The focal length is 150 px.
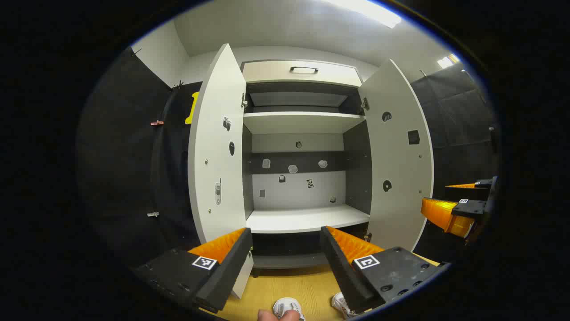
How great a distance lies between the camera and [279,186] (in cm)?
72.0

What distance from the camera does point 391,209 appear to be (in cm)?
32.8

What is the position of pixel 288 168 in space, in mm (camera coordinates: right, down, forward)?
(18, 34, 727)

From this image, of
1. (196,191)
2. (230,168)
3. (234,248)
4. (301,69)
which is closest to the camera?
(234,248)

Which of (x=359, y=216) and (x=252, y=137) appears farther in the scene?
(x=252, y=137)

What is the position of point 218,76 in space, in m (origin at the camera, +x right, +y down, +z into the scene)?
(-0.147, -0.215, 0.236)

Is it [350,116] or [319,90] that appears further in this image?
[319,90]

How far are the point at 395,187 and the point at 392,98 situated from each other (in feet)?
0.993

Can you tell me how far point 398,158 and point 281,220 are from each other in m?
0.486

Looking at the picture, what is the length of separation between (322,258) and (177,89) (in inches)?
62.53

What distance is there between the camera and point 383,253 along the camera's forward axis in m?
0.062

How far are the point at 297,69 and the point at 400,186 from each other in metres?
0.615

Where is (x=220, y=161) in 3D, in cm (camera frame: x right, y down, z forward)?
(-14.2, -0.3, 29.0)

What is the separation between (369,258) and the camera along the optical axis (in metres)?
0.061

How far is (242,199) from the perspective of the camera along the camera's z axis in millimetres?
435

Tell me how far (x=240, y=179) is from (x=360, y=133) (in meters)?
0.522

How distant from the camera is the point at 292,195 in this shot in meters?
0.719

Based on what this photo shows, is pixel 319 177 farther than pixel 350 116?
Yes

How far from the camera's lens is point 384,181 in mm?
382

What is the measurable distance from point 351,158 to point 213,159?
0.609 m

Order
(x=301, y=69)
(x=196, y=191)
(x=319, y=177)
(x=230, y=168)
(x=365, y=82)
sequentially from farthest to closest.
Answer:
(x=319, y=177), (x=301, y=69), (x=365, y=82), (x=230, y=168), (x=196, y=191)

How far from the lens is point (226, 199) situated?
308 millimetres

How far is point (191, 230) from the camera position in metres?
0.730
